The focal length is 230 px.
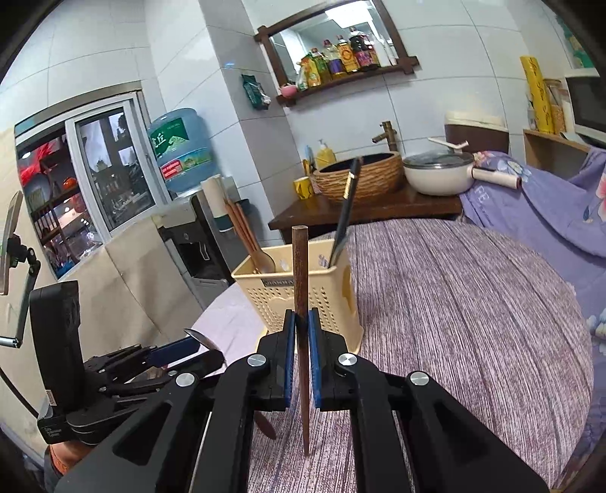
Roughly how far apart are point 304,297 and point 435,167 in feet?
2.411

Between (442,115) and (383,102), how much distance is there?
0.308 metres

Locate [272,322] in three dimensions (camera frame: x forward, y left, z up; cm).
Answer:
(32.6, 4.4, -9.7)

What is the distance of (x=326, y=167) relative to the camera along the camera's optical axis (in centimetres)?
106.3

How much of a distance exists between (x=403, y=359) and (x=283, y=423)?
0.178m

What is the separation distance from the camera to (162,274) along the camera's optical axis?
106.2 centimetres

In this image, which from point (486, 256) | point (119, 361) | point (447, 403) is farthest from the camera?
point (486, 256)

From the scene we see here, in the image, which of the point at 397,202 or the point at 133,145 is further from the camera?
the point at 133,145

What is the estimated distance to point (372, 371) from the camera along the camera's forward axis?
0.233ft

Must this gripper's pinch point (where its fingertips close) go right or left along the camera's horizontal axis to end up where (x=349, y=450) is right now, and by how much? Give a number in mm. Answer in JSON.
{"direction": "right", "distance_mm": 50}

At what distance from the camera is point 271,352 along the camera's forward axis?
87mm

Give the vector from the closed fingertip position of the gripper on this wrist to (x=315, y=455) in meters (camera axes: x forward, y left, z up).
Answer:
(0.062, -0.013, -0.189)

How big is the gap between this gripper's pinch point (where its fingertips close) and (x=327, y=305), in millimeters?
137

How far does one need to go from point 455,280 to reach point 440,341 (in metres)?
0.145

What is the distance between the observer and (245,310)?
492 mm

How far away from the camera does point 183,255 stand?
112.4cm

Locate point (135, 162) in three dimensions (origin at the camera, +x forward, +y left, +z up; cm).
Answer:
(96.3, 92.4, 51.0)

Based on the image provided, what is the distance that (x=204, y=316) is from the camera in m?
0.522

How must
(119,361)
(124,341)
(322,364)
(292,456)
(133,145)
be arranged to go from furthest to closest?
1. (133,145)
2. (124,341)
3. (292,456)
4. (119,361)
5. (322,364)

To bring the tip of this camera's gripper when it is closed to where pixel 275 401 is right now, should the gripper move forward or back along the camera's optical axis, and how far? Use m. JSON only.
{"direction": "back", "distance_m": 0.065}

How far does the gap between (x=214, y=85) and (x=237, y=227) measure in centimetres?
95.0

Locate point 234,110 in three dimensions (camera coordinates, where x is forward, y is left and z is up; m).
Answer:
(0.865, 0.308, 0.646)

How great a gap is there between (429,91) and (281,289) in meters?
1.165

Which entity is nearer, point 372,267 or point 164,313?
point 372,267

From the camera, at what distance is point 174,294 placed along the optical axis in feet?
3.648

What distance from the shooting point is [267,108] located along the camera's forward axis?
101.5 cm

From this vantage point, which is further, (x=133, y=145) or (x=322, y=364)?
(x=133, y=145)
